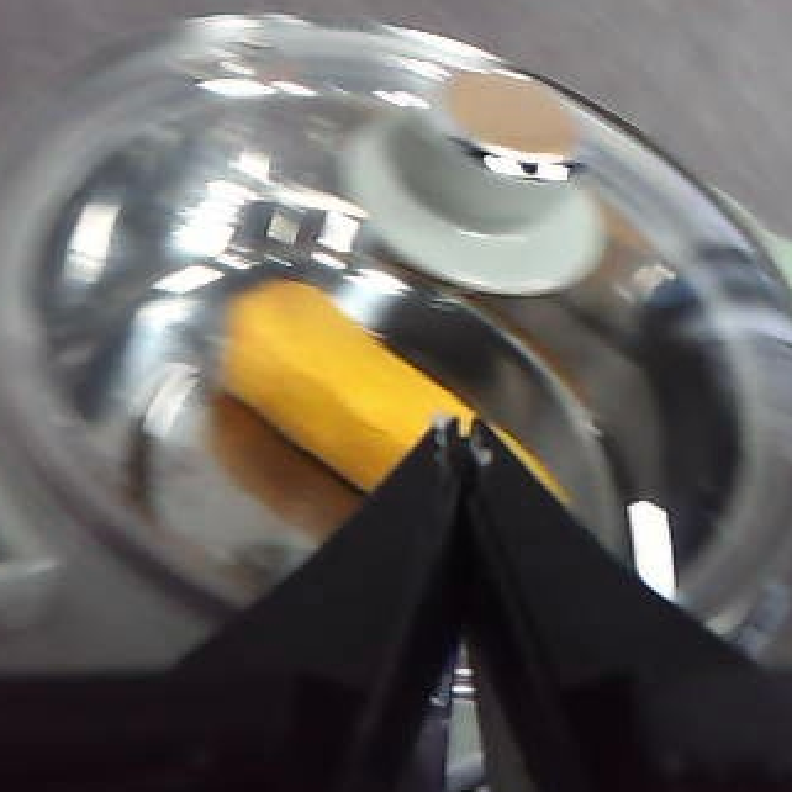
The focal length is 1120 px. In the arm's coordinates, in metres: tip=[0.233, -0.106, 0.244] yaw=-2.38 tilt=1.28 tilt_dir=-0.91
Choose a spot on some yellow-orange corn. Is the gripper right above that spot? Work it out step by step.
Yellow-orange corn: pixel (331, 378)
Where the gripper would land: below the image
Gap right in the image ≈ 0.007 m
Gap up in the image ≈ 0.165 m
Image right, in the arm's axes = (cos(yaw), sin(yaw)) = (cos(-2.38), sin(-2.38)) = (-0.724, -0.690)
Image up, in the arm's axes = (-sin(yaw), cos(yaw)) = (0.690, -0.724)
Move = gap right × image right + gap up × image up = 0.007 × (-0.724, -0.690) + 0.165 × (0.690, -0.724) = (0.109, -0.124) m
New position = tip + move = (0.233, -0.106) + (0.109, -0.124) = (0.342, -0.230) m
Distance to move = √(0.109² + (-0.124)²) = 0.165 m
Lined up (within 0.02 m)? 0.165 ≥ 0.02, so no
